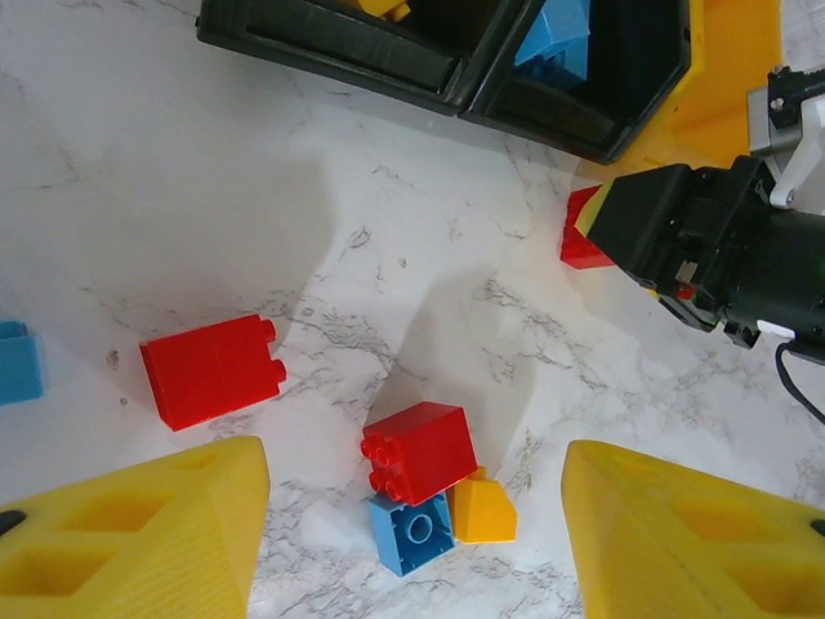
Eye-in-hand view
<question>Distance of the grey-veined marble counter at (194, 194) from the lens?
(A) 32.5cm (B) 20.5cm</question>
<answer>(B)</answer>
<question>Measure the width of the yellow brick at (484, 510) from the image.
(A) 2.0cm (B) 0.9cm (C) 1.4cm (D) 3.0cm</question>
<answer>(D)</answer>
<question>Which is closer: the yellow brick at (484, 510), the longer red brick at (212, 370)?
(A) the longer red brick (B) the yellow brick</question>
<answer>(A)</answer>
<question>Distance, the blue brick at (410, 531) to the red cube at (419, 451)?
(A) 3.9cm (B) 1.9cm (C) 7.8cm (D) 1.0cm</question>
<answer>(A)</answer>
